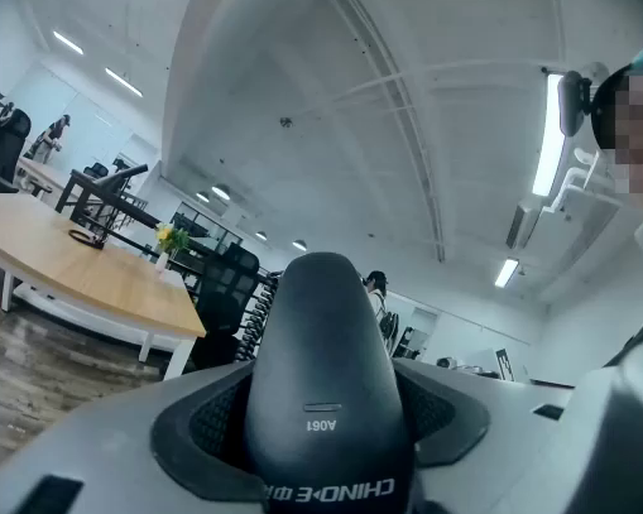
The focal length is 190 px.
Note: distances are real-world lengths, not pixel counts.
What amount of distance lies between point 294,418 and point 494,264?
517.1 centimetres

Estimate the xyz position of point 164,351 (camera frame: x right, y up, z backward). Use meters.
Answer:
(-1.296, -0.767, -1.194)

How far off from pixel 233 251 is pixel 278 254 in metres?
4.677

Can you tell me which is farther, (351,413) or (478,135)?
(478,135)

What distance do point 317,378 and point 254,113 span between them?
3.870 m

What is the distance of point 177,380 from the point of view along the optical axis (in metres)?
0.065

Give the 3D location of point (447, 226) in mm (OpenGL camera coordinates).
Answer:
(2476, 620, -3355)

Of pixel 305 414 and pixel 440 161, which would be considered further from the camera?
pixel 440 161

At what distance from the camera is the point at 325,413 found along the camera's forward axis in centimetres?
6.4

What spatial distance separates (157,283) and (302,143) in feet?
10.475

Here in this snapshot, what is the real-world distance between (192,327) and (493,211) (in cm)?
384.8

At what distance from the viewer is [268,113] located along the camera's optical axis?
2.696m

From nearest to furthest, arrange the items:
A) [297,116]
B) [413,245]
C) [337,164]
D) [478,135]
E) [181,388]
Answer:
[181,388] → [478,135] → [297,116] → [337,164] → [413,245]

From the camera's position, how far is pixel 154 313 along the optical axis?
1.804 feet

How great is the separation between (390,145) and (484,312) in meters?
4.218

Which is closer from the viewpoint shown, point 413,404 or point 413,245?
point 413,404

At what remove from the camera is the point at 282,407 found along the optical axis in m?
0.066

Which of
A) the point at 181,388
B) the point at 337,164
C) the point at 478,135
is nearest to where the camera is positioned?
the point at 181,388

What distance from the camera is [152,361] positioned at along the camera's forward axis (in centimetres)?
102.1

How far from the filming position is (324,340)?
0.296 ft

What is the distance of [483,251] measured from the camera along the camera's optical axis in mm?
3362

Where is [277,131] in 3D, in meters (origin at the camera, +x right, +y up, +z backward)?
(-0.775, 2.239, -3.041)

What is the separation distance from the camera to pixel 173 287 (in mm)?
900
